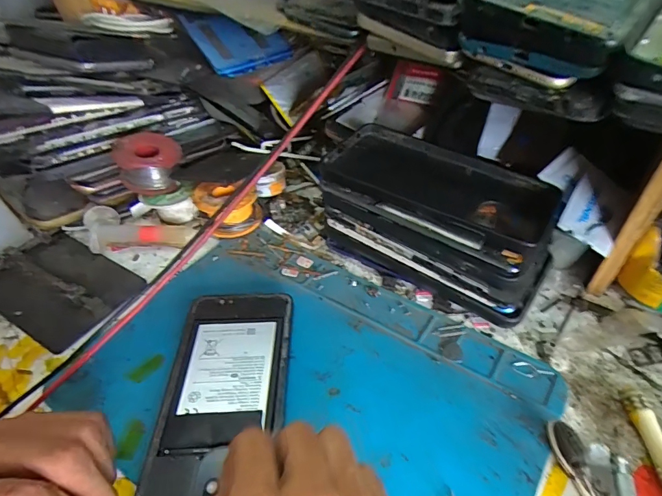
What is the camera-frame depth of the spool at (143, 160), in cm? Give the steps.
Opposite edges: (112, 156), (182, 156)
Physical size across the line of sight: about 6.3 cm
Apparent size = 182 - 112 = 70 px
Focal length: about 410 px
Distance = focal length * physical size / apparent size = 410 * 6.3 / 70 = 36.9 cm
